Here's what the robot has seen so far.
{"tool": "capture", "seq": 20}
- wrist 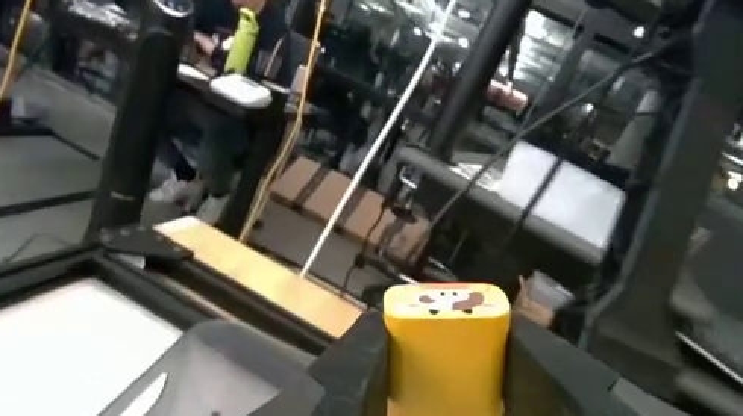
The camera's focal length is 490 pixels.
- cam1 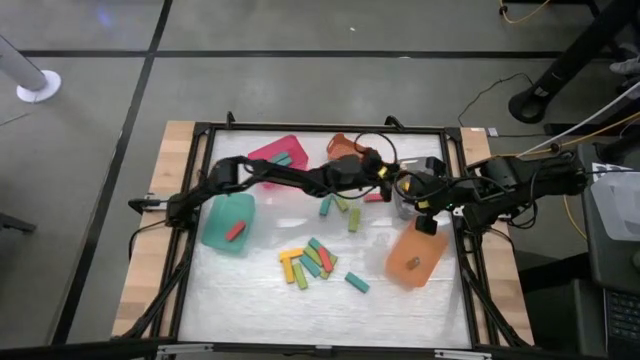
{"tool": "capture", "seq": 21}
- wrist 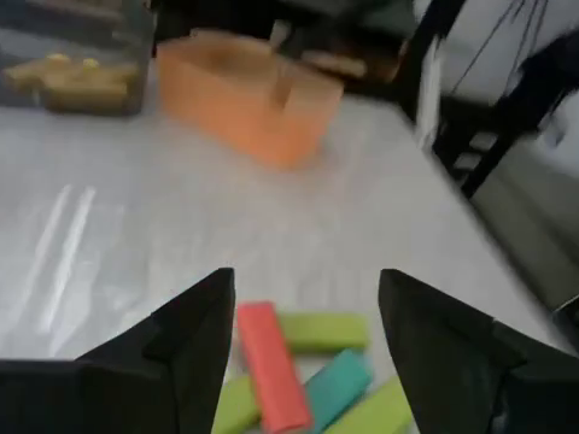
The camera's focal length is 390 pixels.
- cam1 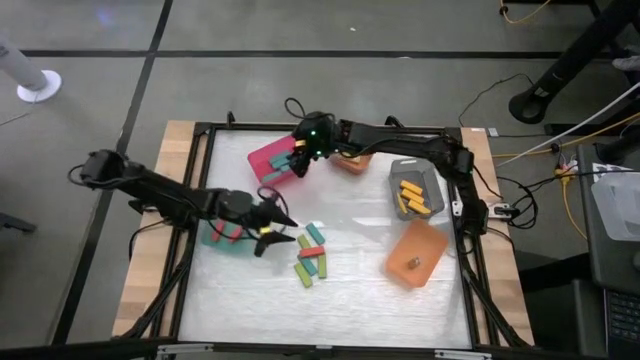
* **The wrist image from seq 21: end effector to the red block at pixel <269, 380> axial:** 7.4 cm
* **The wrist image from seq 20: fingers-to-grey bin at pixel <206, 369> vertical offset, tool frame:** Down: 10.2 cm
